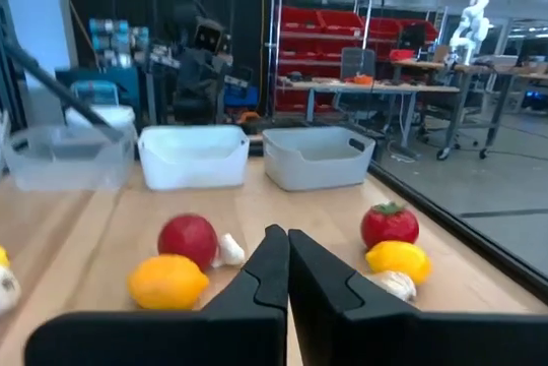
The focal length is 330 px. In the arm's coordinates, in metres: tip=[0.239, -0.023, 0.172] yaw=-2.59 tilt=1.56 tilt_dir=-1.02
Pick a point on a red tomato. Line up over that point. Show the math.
Red tomato: at (389, 224)
Where the gripper would land: below the picture
Gap right in the picture ≈ 0.147 m
Gap up in the picture ≈ 0.262 m
Picture right, in the arm's axes = (cos(yaw), sin(yaw)) = (cos(-2.59), sin(-2.59)) = (-0.852, -0.524)
Picture up, in the arm's axes = (-sin(yaw), cos(yaw)) = (0.524, -0.852)
Move = gap right × picture right + gap up × picture up = 0.147 × (-0.852, -0.524) + 0.262 × (0.524, -0.852) = (0.012, -0.300) m
New position = tip + move = (0.239, -0.023) + (0.012, -0.300) = (0.251, -0.323) m
Distance to move = √(0.012² + (-0.300)²) = 0.300 m
Lined up before moving (within 0.02 m)? 0.300 ≥ 0.02, so no
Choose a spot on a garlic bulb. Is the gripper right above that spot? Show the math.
Garlic bulb: at (395, 283)
Where the gripper would land: below the picture
Gap right in the picture ≈ 0.121 m
Gap up in the picture ≈ 0.168 m
Picture right, in the arm's axes = (cos(yaw), sin(yaw)) = (cos(-2.59), sin(-2.59)) = (-0.852, -0.524)
Picture up, in the arm's axes = (-sin(yaw), cos(yaw)) = (0.524, -0.852)
Move = gap right × picture right + gap up × picture up = 0.121 × (-0.852, -0.524) + 0.168 × (0.524, -0.852) = (-0.015, -0.207) m
New position = tip + move = (0.239, -0.023) + (-0.015, -0.207) = (0.224, -0.230) m
Distance to move = √((-0.015)² + (-0.207)²) = 0.208 m
Lined up (within 0.02 m)? 0.208 ≥ 0.02, so no
